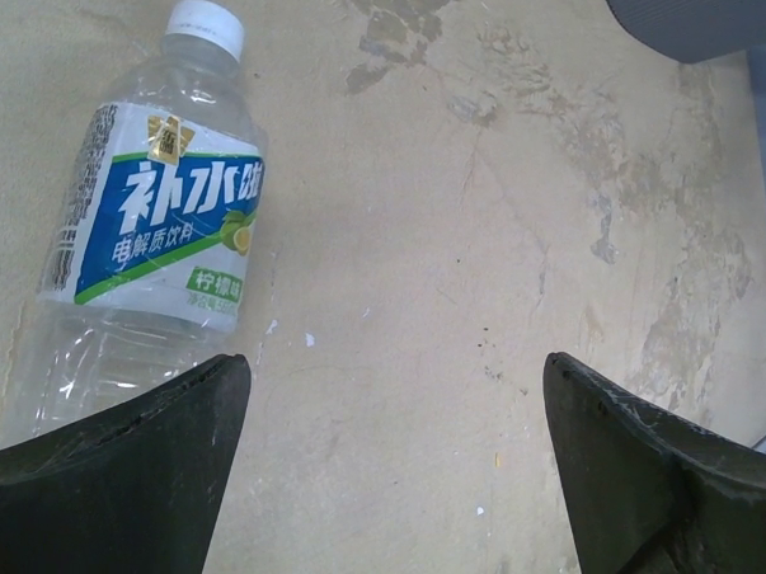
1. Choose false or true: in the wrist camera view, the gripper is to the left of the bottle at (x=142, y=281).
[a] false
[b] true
[a] false
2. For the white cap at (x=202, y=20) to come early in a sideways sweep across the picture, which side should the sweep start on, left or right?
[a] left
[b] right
[a] left
